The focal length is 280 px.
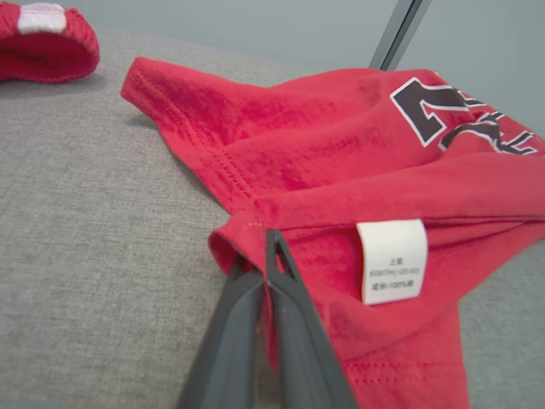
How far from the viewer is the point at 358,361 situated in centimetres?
9.5

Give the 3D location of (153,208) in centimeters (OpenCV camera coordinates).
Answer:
(-5.4, 0.2, 12.5)

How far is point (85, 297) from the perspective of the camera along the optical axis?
95 mm

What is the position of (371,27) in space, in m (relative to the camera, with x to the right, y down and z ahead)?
(0.199, -0.356, 0.566)

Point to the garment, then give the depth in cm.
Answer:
(316,142), 15.0 cm

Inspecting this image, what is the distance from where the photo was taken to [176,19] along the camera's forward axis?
52.8cm

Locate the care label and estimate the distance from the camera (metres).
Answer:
(393, 262), 0.105 metres

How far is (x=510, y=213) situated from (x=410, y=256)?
0.07 metres

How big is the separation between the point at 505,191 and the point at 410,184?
5.3cm

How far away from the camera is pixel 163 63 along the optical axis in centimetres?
14.4

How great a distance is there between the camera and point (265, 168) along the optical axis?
13.9cm

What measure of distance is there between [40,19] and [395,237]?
21.0cm

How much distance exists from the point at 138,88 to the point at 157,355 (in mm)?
129

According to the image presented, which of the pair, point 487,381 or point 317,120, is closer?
point 487,381

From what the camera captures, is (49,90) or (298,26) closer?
(49,90)

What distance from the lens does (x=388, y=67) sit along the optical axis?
0.63 meters

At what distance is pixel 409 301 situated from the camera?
110mm

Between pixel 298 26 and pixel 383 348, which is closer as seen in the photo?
pixel 383 348

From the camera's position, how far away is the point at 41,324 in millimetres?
87
